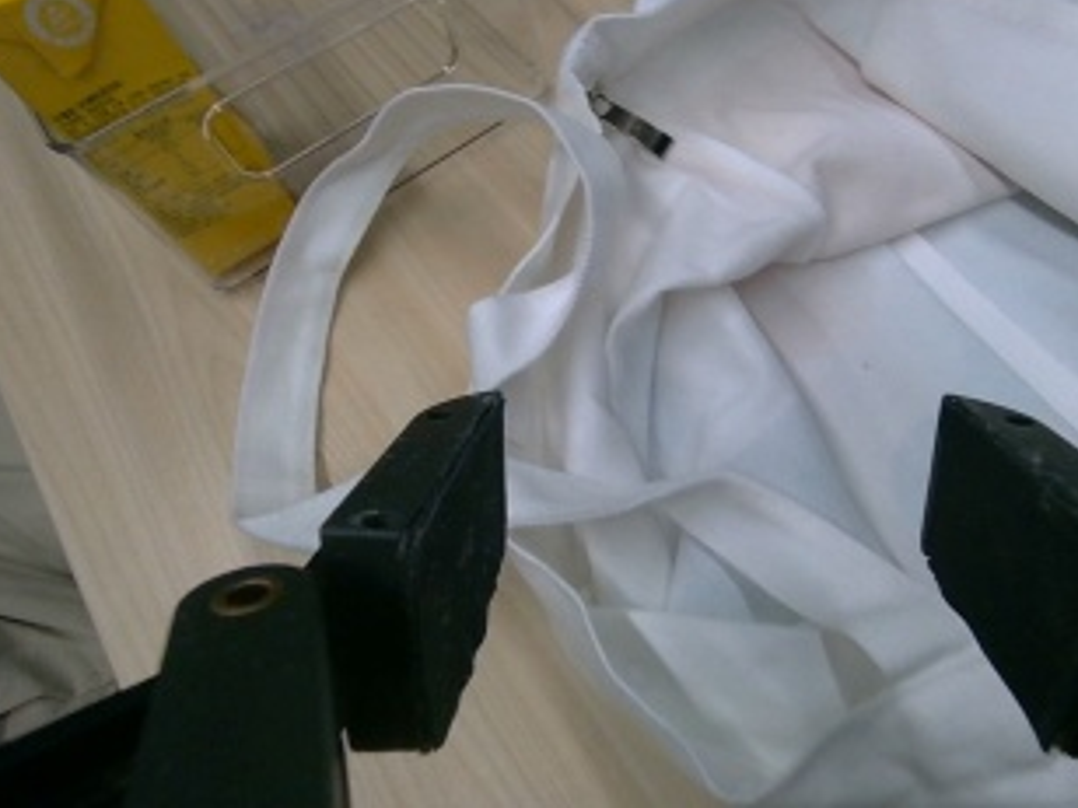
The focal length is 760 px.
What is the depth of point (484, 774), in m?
0.203
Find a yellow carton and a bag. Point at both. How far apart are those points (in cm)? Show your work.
Yellow carton: at (57, 26), depth ≈ 18.9 cm
Bag: at (1013, 190), depth ≈ 26.3 cm
Offset across the image ≈ 27.7 cm
Depth offset = 26.3 - 18.9 = 7.4 cm
Distance = √(offset across the image² + depth offset²) = √(27.7² + 7.4²) = 28.7 cm
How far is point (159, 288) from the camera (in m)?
0.281
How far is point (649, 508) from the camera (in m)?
0.202
